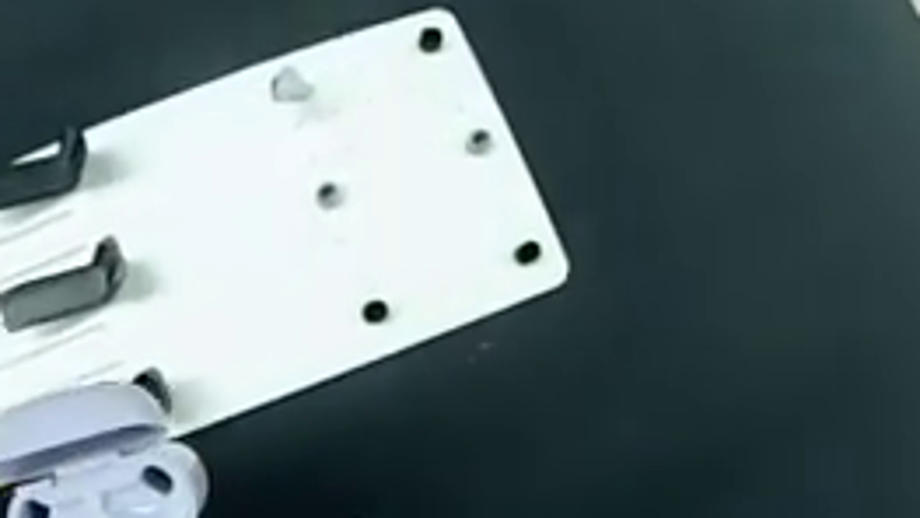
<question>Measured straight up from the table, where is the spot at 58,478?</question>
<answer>18.2 cm</answer>
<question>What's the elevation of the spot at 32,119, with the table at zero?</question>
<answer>0.0 cm</answer>
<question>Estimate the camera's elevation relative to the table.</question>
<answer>35.4 cm</answer>
